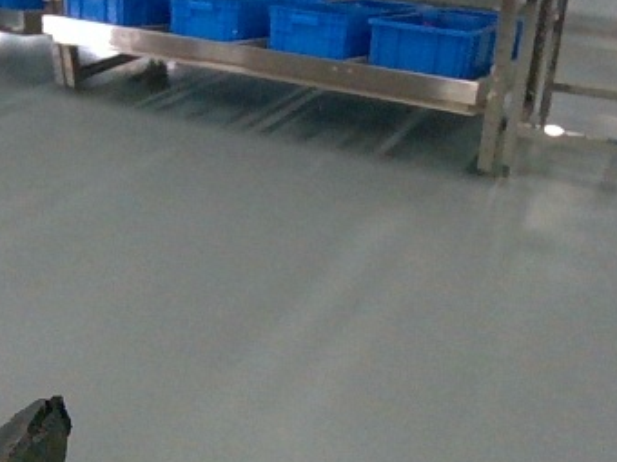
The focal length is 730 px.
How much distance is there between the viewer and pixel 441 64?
232.7cm

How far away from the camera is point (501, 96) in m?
2.398

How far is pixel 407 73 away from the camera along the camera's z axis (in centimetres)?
237.9

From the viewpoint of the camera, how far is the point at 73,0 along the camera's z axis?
9.658 ft
